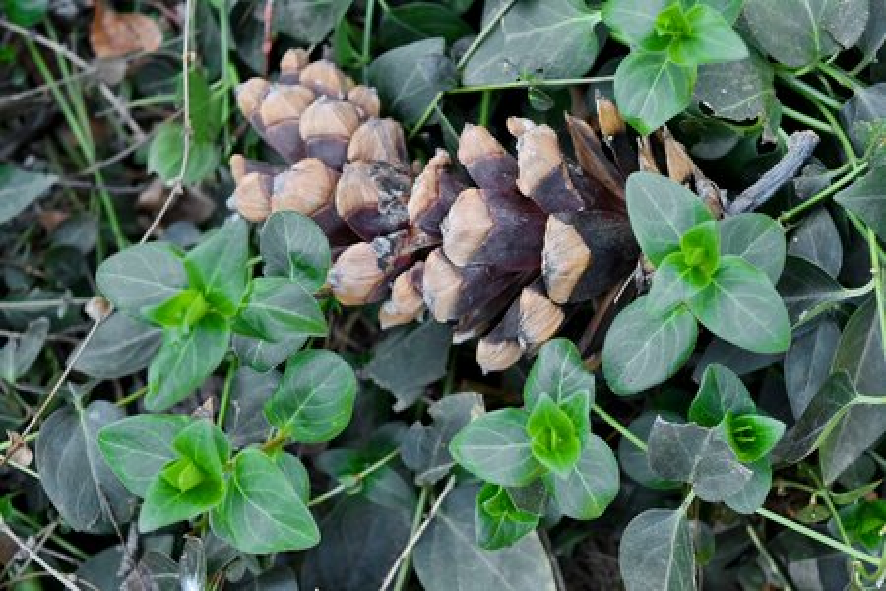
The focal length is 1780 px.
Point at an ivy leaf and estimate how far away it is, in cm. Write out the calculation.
Position in the image: (81, 469)
Edges: (67, 406), (97, 532)
Apparent size = sqrt((97 - 67)**2 + (532 - 406)**2) = 130 px
Actual size ~ 4.1 cm
Distance from the camera = focal length * actual size / apparent size = 1780 * 4.1 / 130 = 56.1 cm
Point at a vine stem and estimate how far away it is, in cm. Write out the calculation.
Position in the image: (357, 477)
Edges: (308, 505), (398, 452)
Apparent size = sqrt((398 - 308)**2 + (505 - 452)**2) = 104 px
Actual size ~ 3.4 cm
Distance from the camera = focal length * actual size / apparent size = 1780 * 3.4 / 104 = 58.2 cm
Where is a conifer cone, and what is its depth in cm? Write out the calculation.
Position in the image: (451, 207)
Edges: (235, 156), (636, 255)
Apparent size = sqrt((636 - 235)**2 + (255 - 156)**2) = 413 px
Actual size ~ 12.3 cm
Distance from the camera = focal length * actual size / apparent size = 1780 * 12.3 / 413 = 53.0 cm
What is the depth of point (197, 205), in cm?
65.7
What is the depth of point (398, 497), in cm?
57.3
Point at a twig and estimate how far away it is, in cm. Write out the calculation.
Position in the image: (776, 174)
Edges: (729, 213), (816, 134)
Apparent size = sqrt((816 - 729)**2 + (213 - 134)**2) = 118 px
Actual size ~ 3.4 cm
Distance from the camera = focal length * actual size / apparent size = 1780 * 3.4 / 118 = 51.3 cm
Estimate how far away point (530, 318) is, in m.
0.518
